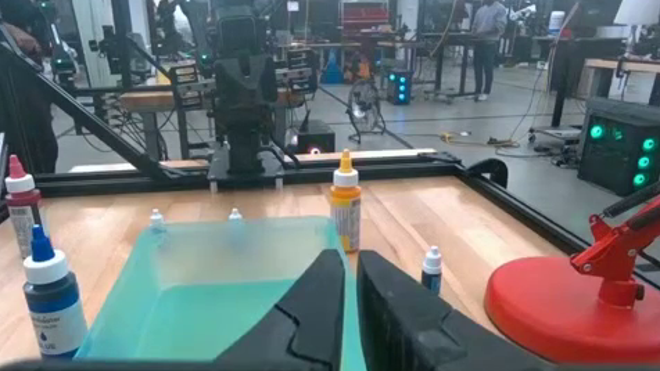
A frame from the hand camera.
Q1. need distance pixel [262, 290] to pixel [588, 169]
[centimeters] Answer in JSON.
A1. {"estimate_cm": 384.9}

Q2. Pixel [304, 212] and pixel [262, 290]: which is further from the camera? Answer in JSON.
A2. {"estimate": "pixel [304, 212]"}

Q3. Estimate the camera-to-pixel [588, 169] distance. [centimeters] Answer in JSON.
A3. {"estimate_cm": 366.1}

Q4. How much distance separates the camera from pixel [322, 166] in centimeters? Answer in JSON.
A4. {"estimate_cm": 82.4}

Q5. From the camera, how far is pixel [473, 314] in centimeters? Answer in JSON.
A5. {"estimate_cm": 41.4}

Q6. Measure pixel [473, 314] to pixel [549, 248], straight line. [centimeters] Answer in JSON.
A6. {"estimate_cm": 19.2}

